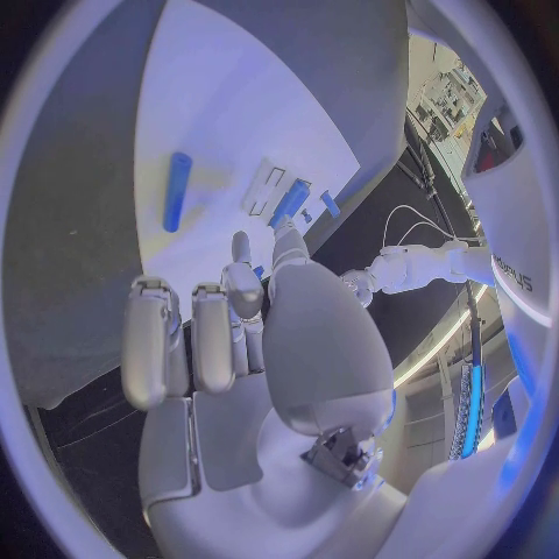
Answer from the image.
nearer the camera, the blue peg at (176, 190) or the board at (263, 186): the blue peg
nearer the camera, the spot at (196, 147) or the spot at (313, 165): the spot at (196, 147)
nearer the camera, the spot at (301, 213) or the spot at (325, 125): the spot at (325, 125)
nearer the camera, the spot at (182, 224) or the spot at (183, 181): the spot at (183, 181)
